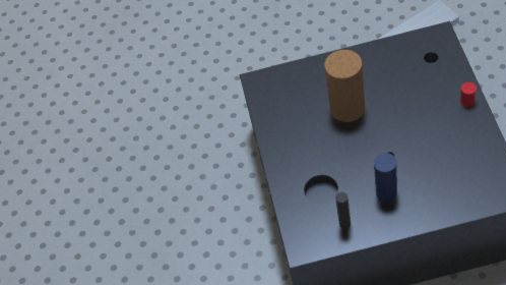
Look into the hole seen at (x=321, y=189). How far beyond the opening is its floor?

0.6 centimeters

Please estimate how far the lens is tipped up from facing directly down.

37 degrees

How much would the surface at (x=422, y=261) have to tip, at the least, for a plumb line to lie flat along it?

0 degrees

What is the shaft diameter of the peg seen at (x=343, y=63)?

1.7 centimeters

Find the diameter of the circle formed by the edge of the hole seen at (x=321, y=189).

1.6 centimeters

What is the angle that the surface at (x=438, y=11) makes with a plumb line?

90 degrees

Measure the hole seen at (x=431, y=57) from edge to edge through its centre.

0.7 centimeters

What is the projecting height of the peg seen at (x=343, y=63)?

3.3 centimeters

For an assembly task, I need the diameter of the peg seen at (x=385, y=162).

1.0 centimeters

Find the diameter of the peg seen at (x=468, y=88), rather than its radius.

0.7 centimeters

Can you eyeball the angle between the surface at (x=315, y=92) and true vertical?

90 degrees

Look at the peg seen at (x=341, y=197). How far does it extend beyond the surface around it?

2.3 centimeters

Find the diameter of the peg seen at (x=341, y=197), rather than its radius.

0.5 centimeters

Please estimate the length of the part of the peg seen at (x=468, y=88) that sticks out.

1.0 centimeters

